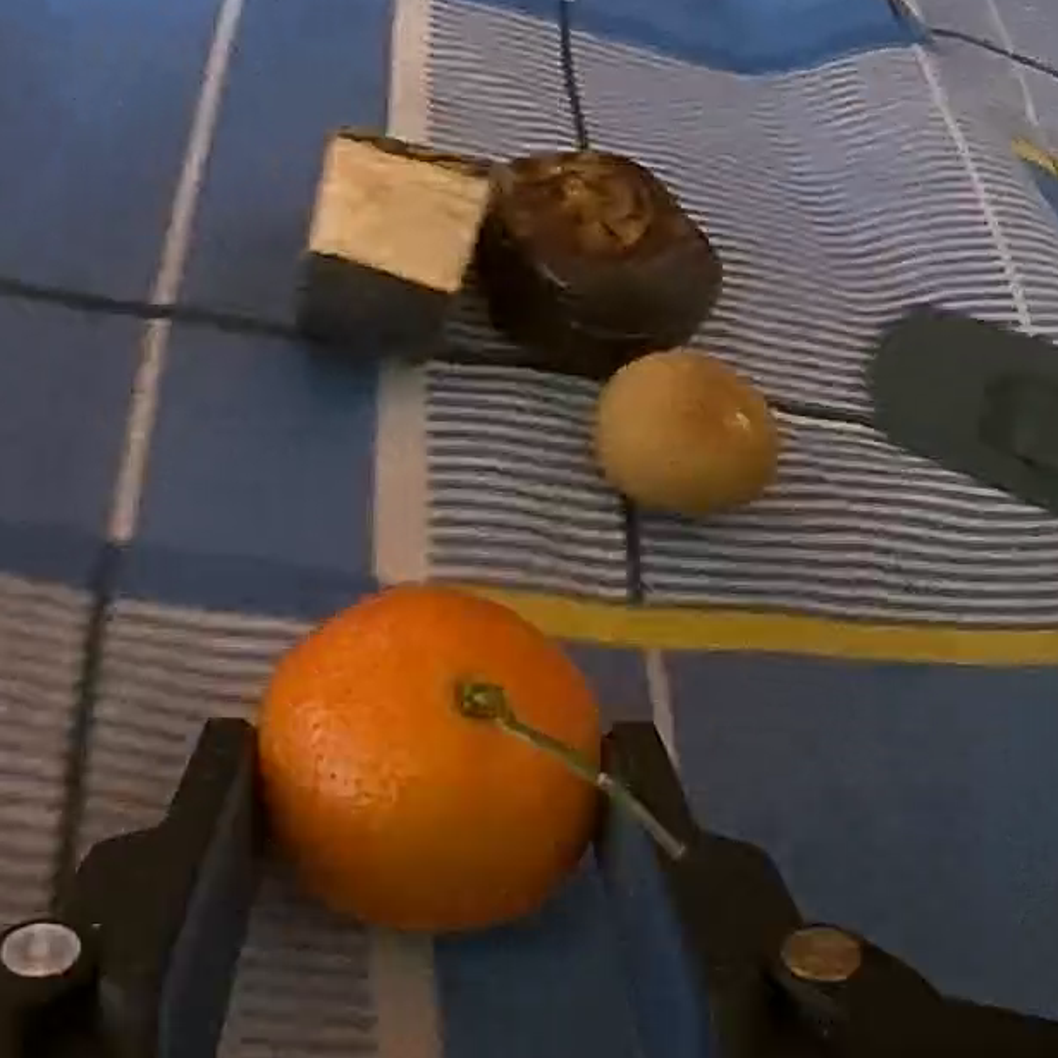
(1) depth from camera for the small potato at pixel (x=687, y=432)
Give it in cm. Reply in plain English.
Solution: About 15 centimetres from the camera.
(2) Would the small potato at pixel (x=687, y=432) go between two walls 1 centimetre apart?
Solution: Nope
